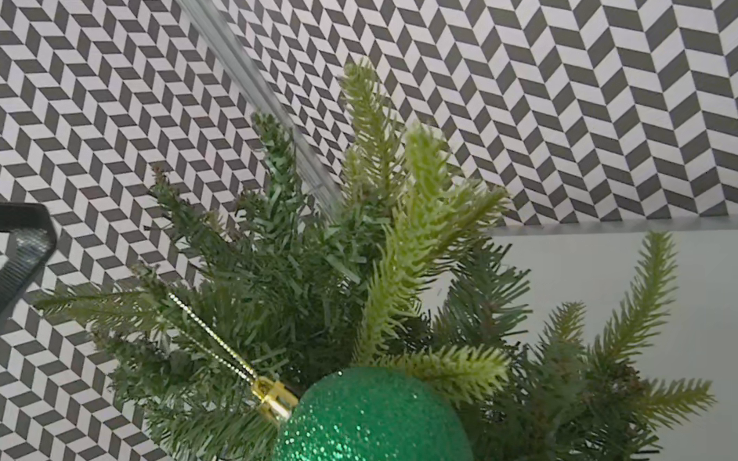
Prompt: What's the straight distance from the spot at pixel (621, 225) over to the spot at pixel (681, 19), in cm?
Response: 22.6

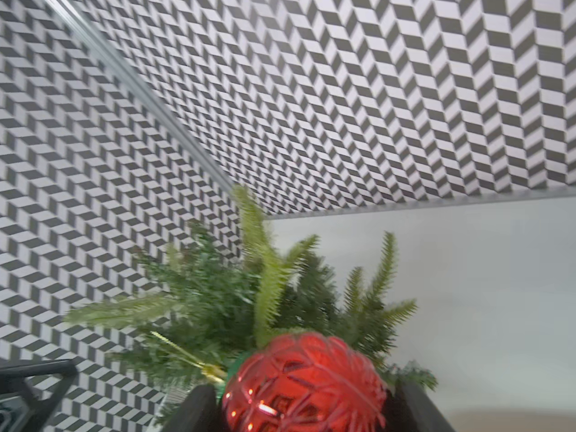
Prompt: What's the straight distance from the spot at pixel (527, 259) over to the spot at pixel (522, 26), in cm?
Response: 29.7

